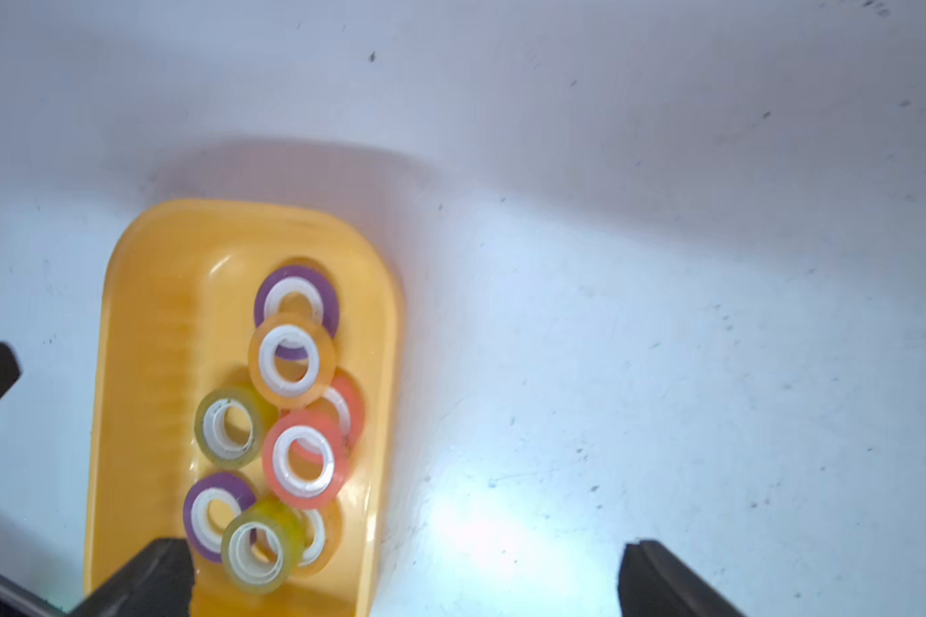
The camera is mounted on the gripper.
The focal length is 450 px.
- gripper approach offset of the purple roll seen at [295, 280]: 0.187 meters
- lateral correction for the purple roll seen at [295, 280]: 0.077 meters to the left
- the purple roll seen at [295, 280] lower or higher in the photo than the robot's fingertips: higher
